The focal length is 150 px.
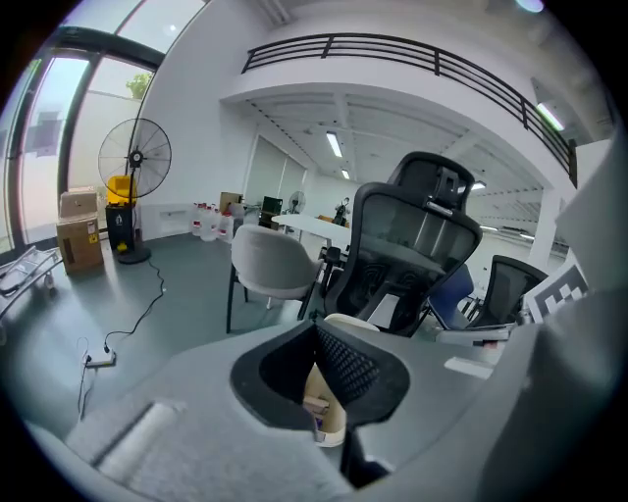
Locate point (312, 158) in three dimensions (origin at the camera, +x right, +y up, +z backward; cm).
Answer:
(-2.5, 311.2, -464.4)

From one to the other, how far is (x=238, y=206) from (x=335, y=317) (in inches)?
124.25

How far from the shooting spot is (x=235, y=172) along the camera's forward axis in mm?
2792

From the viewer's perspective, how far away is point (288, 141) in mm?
3978

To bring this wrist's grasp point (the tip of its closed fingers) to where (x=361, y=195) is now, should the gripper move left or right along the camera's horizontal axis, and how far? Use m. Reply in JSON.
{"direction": "right", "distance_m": 0.158}

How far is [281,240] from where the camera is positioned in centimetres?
48.9

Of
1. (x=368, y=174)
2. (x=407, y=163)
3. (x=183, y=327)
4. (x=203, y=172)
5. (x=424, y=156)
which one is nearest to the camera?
(x=424, y=156)

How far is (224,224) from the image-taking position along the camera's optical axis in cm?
224.7

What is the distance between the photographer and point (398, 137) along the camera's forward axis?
2.269 m

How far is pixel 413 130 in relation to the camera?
1860 mm

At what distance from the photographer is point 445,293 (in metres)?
1.002

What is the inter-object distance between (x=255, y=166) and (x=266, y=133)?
893 mm

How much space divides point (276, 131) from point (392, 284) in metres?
4.534

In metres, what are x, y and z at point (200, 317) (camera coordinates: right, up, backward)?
(-0.808, -0.494, -0.862)

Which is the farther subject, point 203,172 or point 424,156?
point 203,172

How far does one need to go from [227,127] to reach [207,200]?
1442mm

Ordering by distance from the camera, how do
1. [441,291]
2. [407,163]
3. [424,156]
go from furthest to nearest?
[441,291]
[407,163]
[424,156]

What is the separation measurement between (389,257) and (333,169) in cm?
486.2

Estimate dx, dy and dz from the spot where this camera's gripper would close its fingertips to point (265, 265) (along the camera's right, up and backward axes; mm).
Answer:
(-190, -10, -439)

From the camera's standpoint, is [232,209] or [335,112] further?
[232,209]

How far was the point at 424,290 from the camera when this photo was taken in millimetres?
563

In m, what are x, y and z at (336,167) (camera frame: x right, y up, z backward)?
(0.752, 2.699, -4.515)

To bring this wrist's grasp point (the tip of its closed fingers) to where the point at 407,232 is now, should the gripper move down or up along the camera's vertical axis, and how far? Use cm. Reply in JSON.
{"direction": "up", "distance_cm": 11.0}

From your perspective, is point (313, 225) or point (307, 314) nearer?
point (313, 225)

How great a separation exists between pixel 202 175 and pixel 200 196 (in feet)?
1.268

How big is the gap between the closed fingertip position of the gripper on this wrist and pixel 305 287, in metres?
0.723

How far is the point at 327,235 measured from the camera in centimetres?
85.1
